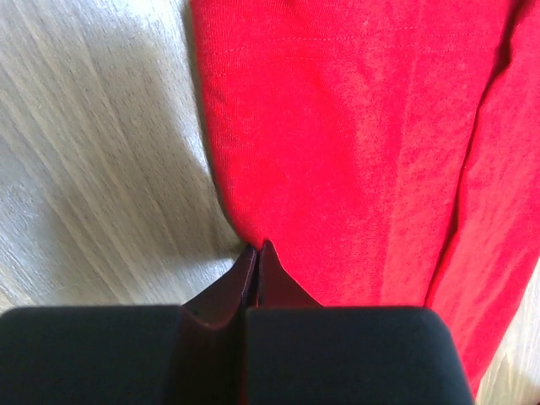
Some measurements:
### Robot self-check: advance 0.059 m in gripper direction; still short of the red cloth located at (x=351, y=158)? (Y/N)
N

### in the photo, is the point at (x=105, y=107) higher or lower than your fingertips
higher

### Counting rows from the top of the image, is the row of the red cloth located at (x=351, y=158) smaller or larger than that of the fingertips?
smaller

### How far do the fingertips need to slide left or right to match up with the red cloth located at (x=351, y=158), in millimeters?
right by 43 mm

